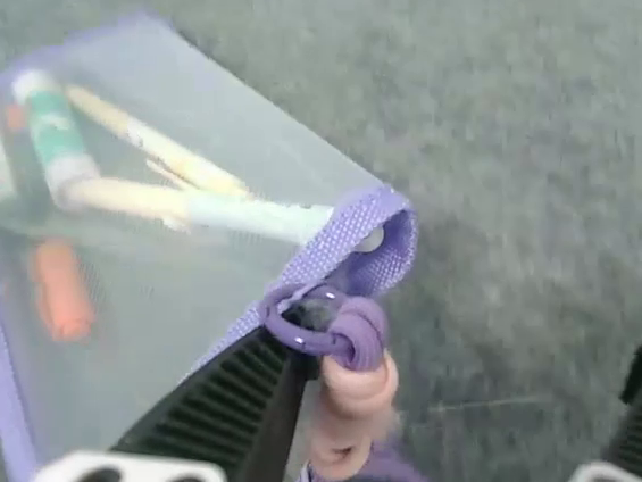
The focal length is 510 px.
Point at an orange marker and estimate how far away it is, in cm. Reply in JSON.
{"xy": [59, 289], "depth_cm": 18.1}
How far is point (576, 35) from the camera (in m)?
0.303
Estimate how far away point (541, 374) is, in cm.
20.2
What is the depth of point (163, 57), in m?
0.273
